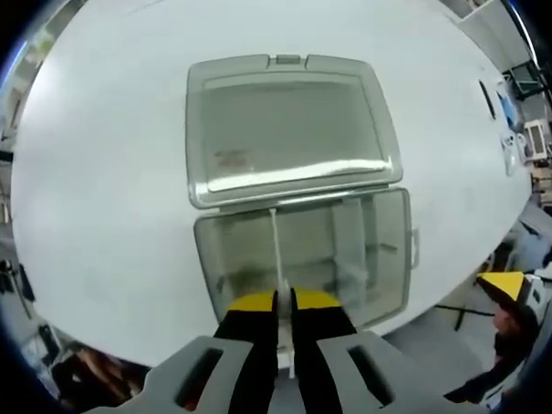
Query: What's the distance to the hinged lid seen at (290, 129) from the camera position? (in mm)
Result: approximately 146 millimetres
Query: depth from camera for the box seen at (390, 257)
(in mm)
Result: approximately 157 millimetres
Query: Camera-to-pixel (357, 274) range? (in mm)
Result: approximately 128 millimetres
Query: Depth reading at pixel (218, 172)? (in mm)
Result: approximately 129 millimetres
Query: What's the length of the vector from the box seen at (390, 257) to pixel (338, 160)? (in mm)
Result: approximately 104 millimetres
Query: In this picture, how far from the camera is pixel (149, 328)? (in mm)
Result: approximately 155 millimetres
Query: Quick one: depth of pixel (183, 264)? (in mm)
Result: approximately 159 millimetres
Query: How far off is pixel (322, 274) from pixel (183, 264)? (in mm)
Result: approximately 130 millimetres
